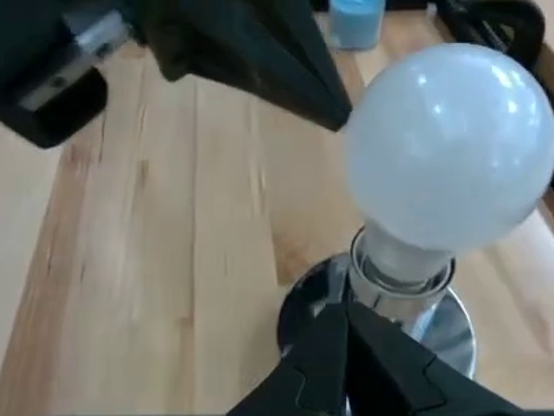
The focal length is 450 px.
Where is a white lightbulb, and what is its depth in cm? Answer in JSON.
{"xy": [450, 135], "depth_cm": 10.6}
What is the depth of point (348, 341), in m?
0.085
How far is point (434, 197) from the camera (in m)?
0.112
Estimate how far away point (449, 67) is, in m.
0.112
